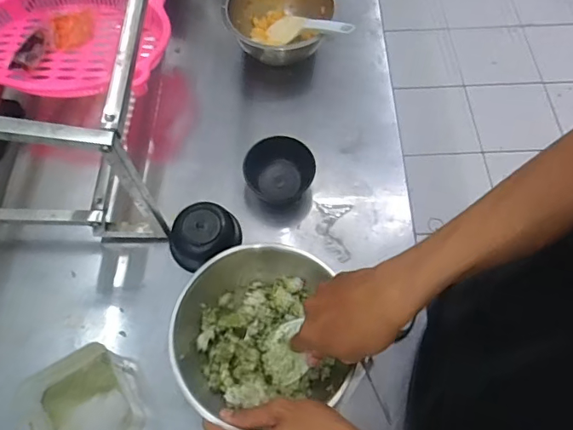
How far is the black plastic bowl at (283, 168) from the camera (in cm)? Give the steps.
Edges: (242, 172), (315, 172)
Physical size ≈ 10.0 cm
Size in the image = 315 - 242 = 73 px
Focal length ≈ 480 px
Distance = focal length * physical size / size in the image = 480 * 10.0 / 73 = 65.8 cm
